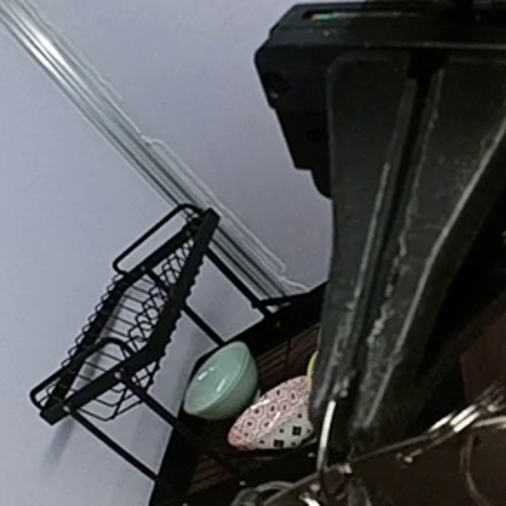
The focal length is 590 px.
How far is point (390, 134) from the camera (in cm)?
11.3
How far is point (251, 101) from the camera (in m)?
0.811
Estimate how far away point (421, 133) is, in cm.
11.2
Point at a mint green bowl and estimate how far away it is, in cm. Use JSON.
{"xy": [225, 385], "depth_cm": 71.2}
